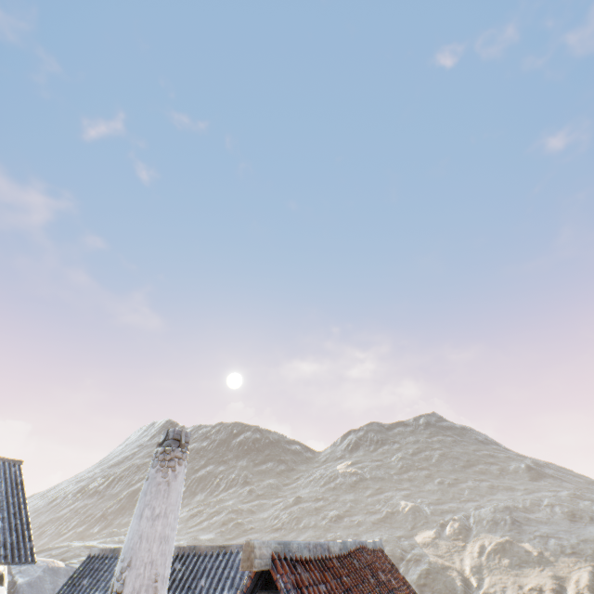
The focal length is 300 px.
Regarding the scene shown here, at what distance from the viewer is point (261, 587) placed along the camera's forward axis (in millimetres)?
4461

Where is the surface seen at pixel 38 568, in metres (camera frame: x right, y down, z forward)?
(-22.14, 23.25, 25.44)

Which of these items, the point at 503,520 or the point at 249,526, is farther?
the point at 249,526

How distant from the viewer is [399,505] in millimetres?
55375

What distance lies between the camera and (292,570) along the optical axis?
4.54 meters

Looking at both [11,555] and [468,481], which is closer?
[11,555]

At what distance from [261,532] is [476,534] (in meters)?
34.9

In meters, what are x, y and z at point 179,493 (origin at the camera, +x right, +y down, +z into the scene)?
(-2.40, 4.01, 6.07)

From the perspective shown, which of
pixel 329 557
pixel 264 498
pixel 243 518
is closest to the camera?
pixel 329 557

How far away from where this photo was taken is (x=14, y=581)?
939 inches

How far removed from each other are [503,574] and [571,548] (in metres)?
9.87

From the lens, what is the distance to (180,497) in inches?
240

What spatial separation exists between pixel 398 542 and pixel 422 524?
8180 millimetres

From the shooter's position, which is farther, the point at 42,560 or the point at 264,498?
the point at 264,498

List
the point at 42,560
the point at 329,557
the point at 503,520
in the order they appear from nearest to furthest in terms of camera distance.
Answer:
the point at 329,557, the point at 42,560, the point at 503,520

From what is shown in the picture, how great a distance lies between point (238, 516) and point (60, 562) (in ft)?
132

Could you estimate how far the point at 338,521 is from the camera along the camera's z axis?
5250 cm

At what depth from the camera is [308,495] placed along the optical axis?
67688 millimetres

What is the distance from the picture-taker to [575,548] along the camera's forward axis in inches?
1394

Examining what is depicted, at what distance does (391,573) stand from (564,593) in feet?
121

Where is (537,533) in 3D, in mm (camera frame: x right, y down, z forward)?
(32666, 32036, 40281)

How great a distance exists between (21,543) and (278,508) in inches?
2572

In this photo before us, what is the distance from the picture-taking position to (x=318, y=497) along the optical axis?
213 feet
